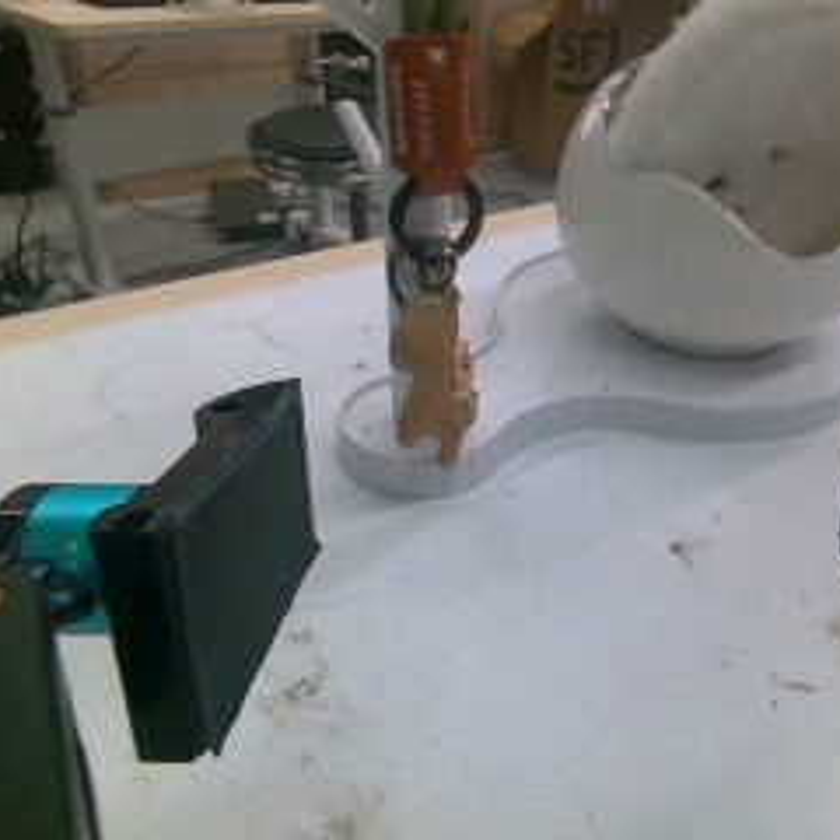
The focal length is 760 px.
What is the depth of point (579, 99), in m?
2.49
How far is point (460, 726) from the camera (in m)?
0.18
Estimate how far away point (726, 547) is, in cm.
23.8
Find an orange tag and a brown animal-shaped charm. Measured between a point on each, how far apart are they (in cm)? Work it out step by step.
Orange tag: at (432, 110), depth ≈ 19.8 cm
Brown animal-shaped charm: at (432, 351), depth ≈ 23.2 cm
Difference across the image ≈ 6.1 cm
Depth difference = 23.2 - 19.8 = 3.4 cm
Straight-line distance = sqrt(difference across the image^2 + depth difference^2) = sqrt(6.1^2 + 3.4^2) = 7.0 cm
